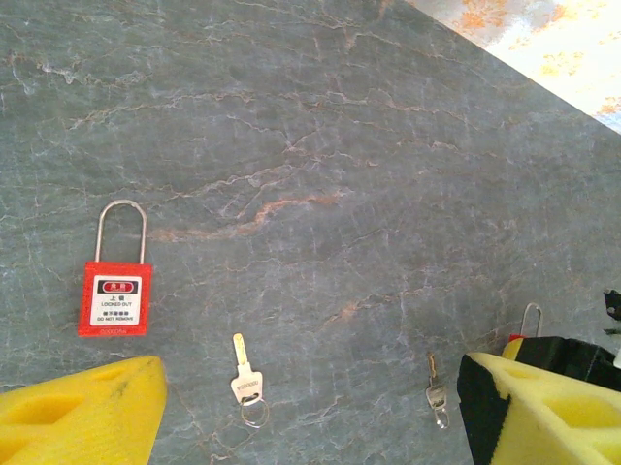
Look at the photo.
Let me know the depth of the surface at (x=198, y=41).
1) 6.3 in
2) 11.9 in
2
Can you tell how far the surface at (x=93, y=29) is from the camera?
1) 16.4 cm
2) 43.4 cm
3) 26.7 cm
3
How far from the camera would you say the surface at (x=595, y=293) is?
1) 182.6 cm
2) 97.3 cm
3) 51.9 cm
3
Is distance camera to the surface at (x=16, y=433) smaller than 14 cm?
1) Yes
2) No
1
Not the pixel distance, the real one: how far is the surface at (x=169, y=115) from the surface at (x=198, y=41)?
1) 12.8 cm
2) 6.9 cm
2
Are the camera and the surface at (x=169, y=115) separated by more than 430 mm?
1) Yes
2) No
2
